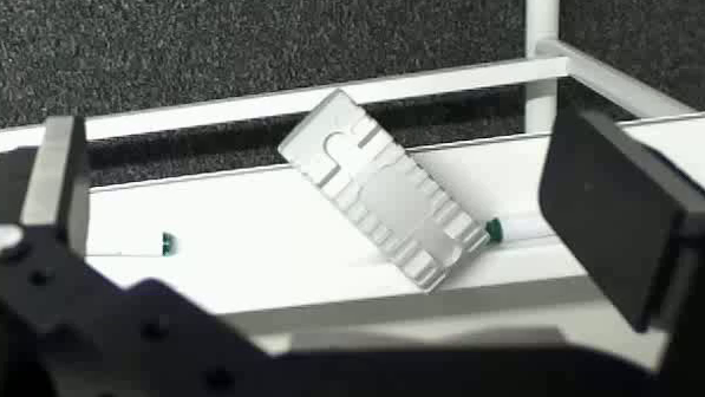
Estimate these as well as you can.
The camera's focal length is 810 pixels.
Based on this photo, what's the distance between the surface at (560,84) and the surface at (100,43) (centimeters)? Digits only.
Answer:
69.9
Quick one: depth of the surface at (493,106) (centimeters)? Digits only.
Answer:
124.1
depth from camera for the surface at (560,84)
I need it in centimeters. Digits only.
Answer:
131.6
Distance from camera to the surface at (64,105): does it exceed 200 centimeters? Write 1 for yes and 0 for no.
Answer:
0
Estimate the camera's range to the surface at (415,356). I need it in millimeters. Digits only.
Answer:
105
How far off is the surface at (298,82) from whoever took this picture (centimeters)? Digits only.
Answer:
119.4
